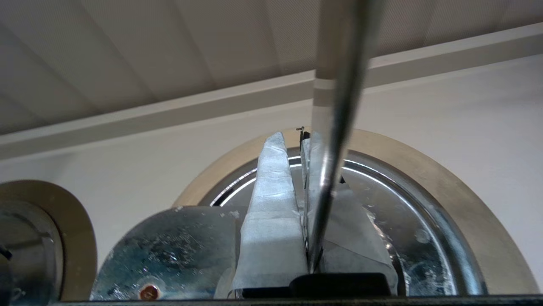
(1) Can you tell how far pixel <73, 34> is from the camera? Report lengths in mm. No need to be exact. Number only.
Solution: 233
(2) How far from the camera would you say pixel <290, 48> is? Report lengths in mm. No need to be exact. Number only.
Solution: 275
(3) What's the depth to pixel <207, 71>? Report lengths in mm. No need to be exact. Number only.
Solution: 291
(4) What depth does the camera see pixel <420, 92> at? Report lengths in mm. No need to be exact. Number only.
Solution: 283
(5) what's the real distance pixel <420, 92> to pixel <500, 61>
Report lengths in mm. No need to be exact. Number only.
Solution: 89
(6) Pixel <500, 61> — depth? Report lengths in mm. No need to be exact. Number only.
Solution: 282
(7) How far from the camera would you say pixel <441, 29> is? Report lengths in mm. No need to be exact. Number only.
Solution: 265
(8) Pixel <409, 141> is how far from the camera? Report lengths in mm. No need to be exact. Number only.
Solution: 260
